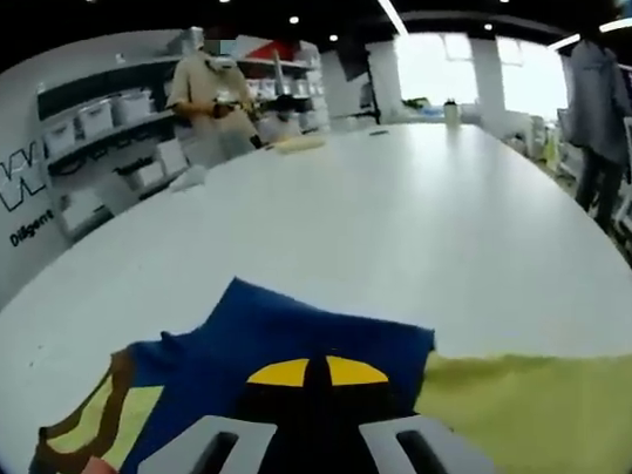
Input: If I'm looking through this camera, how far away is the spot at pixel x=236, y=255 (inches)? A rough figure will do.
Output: Maybe 10 inches.
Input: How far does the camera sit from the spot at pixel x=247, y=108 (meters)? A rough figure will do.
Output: The camera is 1.26 meters from the spot at pixel x=247, y=108.
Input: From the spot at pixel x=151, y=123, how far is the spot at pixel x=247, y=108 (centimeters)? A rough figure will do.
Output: approx 147 centimeters
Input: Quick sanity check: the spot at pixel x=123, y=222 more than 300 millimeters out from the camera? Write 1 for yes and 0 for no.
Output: 1
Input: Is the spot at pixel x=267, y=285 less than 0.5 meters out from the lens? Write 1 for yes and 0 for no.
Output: 1
